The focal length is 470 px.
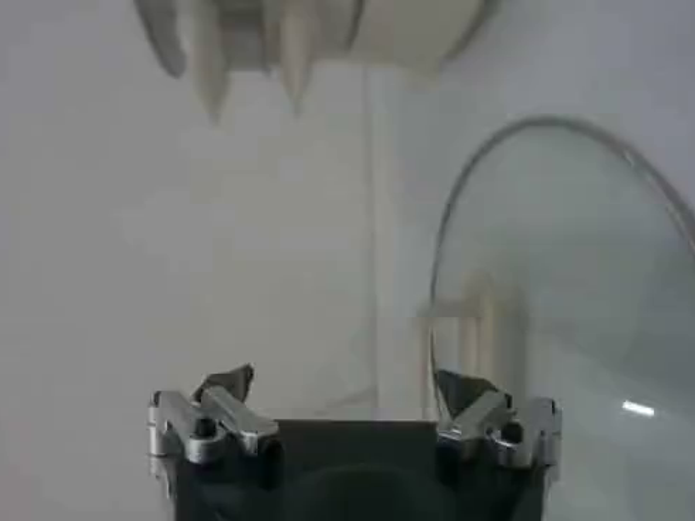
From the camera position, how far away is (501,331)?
13.01 inches

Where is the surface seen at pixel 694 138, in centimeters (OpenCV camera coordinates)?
(13.2, -4.7, 18.4)

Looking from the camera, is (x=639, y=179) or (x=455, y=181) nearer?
(x=639, y=179)

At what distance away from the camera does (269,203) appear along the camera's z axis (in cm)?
65.2

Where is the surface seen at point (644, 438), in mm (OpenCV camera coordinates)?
(134, 80, 216)

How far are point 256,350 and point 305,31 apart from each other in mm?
489

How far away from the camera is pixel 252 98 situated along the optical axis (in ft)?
2.073

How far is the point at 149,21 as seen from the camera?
0.267m

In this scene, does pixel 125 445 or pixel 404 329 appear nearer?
pixel 404 329

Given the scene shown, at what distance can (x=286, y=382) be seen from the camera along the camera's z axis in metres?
0.683

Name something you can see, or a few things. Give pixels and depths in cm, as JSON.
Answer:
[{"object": "cover", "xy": [581, 326], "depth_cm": 25.3}]

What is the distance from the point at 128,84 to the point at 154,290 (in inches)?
11.03

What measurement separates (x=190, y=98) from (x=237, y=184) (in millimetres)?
131

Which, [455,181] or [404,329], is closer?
[455,181]

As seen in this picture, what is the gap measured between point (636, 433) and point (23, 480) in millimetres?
767

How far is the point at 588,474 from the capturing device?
255 millimetres

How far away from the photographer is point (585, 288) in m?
0.248

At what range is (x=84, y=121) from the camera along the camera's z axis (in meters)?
0.599
